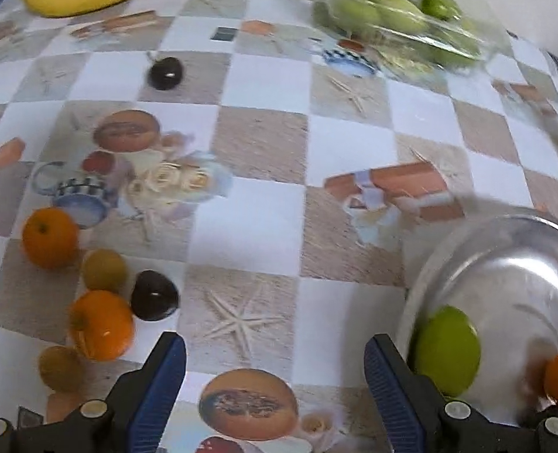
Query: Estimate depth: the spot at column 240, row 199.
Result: about 224 millimetres
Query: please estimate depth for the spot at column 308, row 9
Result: about 327 millimetres
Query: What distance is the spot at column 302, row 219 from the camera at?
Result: about 223 millimetres
